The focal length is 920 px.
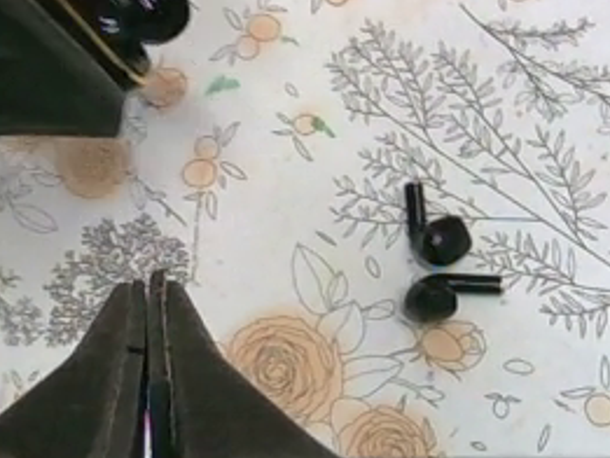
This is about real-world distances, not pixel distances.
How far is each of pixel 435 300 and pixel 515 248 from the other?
1.21 inches

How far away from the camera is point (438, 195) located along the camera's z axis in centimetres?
31.8

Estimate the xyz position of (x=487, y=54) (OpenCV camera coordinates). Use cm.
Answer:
(6.2, -6.0, 32.8)

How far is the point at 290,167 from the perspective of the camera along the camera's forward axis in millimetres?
329

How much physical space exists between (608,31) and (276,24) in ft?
0.373

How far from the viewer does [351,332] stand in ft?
1.019

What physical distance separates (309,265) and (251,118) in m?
0.059

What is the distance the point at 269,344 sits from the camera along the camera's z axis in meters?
0.314

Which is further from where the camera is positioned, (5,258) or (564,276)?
(5,258)

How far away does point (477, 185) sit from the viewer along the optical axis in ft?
1.039

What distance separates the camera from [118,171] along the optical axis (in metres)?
0.339

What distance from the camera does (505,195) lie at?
1.032ft

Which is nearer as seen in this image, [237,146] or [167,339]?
[167,339]

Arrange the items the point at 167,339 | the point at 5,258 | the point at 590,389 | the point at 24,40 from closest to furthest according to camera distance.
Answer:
the point at 167,339
the point at 24,40
the point at 590,389
the point at 5,258

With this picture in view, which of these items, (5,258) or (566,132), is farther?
(5,258)

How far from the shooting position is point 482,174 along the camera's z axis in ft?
1.042

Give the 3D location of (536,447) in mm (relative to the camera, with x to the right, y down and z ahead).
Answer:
(68, 65, 293)

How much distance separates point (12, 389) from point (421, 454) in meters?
0.143

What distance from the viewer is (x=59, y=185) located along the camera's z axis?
34.2 cm

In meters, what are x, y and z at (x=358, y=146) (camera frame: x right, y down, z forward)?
(0.018, -0.029, 0.327)

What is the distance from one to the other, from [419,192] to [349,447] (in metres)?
0.086

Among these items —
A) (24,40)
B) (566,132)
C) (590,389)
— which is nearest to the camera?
(24,40)
